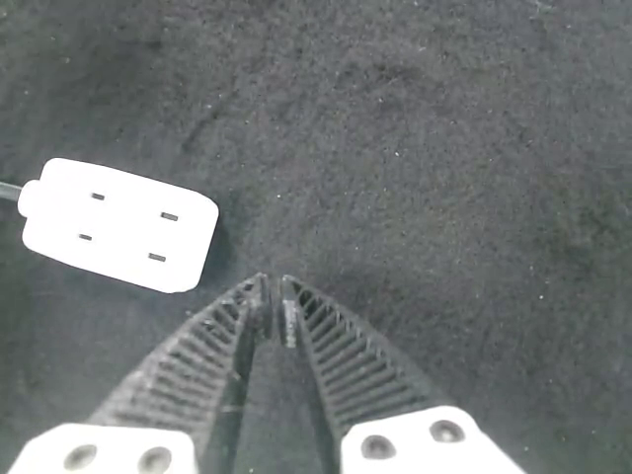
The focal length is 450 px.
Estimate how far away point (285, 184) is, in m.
0.15
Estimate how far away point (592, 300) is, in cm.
15.2
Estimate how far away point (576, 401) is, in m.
0.15
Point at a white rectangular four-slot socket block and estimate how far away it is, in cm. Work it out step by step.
Position in the image: (119, 225)
Opposite edges: (89, 270), (117, 170)
Apparent size = sqrt((117 - 89)^2 + (270 - 170)^2) = 104 px
True size ≈ 3.0 cm
Depth = focal length * true size / apparent size = 450 * 3.0 / 104 = 13.0 cm
